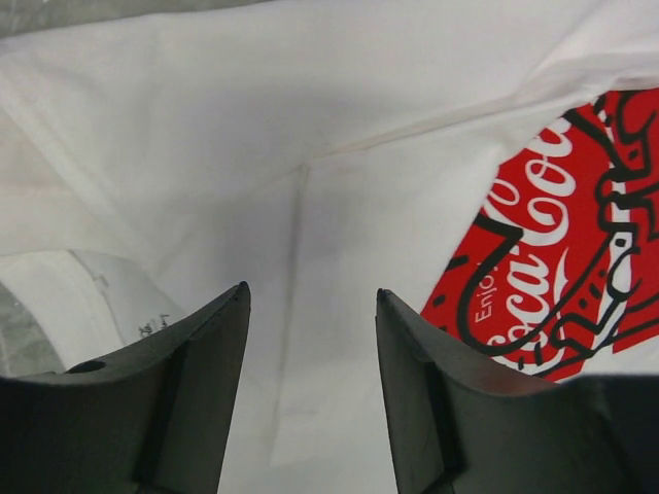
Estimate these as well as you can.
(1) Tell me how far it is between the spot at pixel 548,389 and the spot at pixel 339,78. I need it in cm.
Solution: around 18cm
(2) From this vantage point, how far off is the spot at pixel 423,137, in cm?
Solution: around 21cm
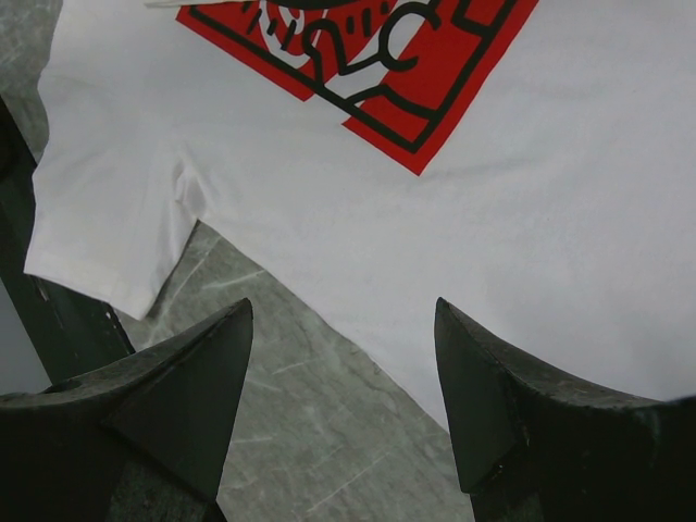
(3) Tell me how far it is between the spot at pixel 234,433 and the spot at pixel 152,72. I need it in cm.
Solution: around 31cm
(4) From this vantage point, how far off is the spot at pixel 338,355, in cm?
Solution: around 30cm
